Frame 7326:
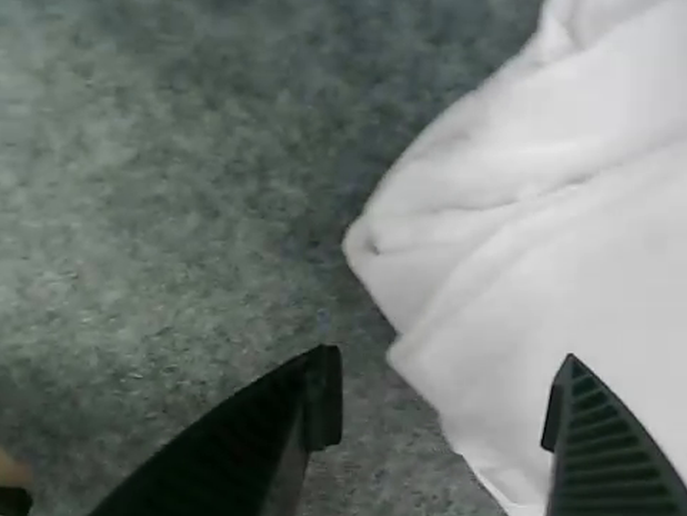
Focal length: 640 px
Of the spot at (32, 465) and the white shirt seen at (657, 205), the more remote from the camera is the spot at (32, 465).
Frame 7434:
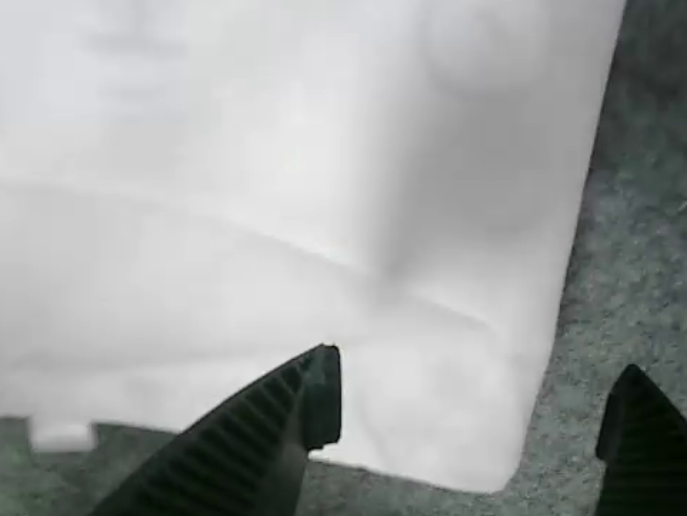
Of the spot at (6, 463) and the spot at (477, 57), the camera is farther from the spot at (6, 463).
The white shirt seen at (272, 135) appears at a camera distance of 15.5 cm.
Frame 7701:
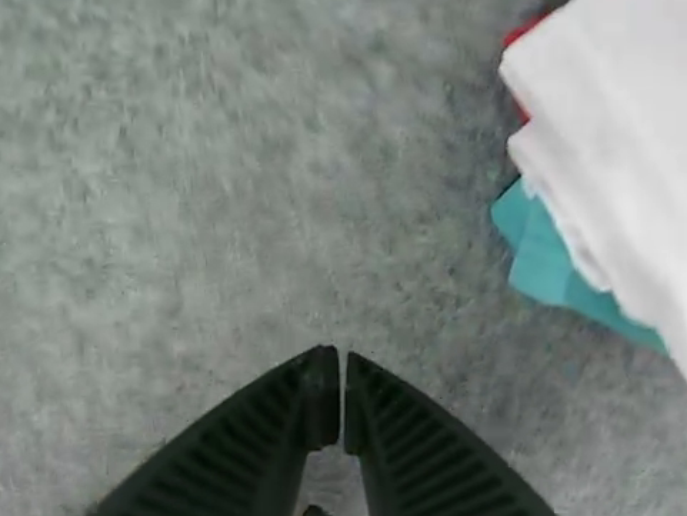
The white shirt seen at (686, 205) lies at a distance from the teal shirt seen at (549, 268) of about 4.3 cm.
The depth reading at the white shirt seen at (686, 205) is 16.3 cm.
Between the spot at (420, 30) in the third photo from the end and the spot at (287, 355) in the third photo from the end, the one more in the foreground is the spot at (420, 30) in the third photo from the end.
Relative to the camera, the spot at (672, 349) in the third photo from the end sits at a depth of 16.0 cm.
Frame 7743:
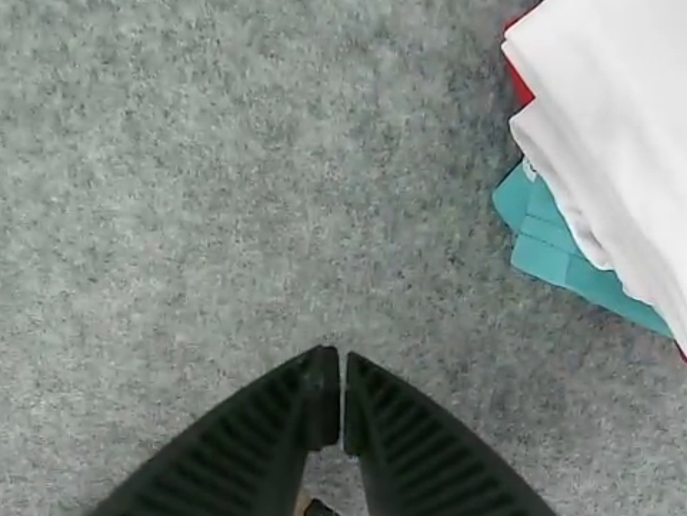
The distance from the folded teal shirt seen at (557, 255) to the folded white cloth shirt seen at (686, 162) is 4.5 cm.
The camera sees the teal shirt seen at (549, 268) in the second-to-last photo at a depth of 19.3 cm.
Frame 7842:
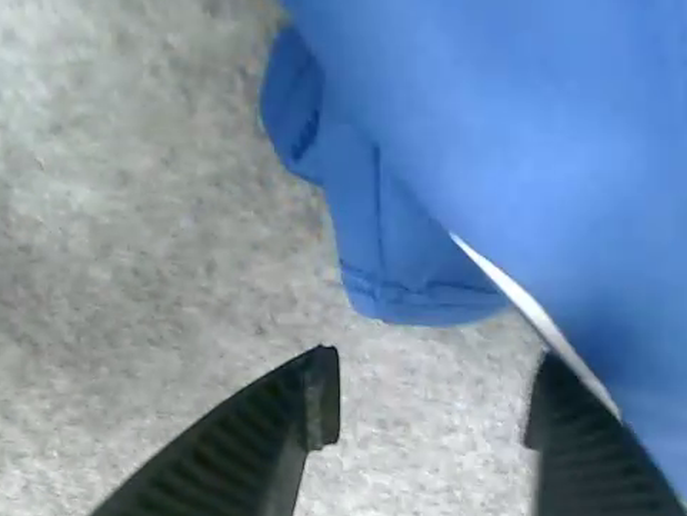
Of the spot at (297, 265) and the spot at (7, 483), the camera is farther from the spot at (7, 483).
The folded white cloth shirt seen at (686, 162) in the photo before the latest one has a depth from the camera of 16.6 cm.
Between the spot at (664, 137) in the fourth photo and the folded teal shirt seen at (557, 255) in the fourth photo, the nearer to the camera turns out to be the spot at (664, 137) in the fourth photo.
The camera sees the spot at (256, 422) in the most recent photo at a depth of 10.8 cm.
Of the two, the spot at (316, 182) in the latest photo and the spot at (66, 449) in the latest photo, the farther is the spot at (66, 449) in the latest photo.
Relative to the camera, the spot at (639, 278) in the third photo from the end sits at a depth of 17.3 cm.
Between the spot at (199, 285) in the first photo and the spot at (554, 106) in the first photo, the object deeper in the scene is the spot at (199, 285) in the first photo.
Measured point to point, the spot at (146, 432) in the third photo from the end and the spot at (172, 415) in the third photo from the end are 1.4 cm apart.
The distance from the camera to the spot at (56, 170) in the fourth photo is 23.1 cm.
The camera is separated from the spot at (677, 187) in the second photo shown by 15.2 cm.
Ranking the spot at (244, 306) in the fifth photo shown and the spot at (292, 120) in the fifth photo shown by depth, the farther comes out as the spot at (244, 306) in the fifth photo shown.
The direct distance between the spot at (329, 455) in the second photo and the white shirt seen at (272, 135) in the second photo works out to 9.8 cm.
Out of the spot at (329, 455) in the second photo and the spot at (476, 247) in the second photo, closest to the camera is the spot at (476, 247) in the second photo.
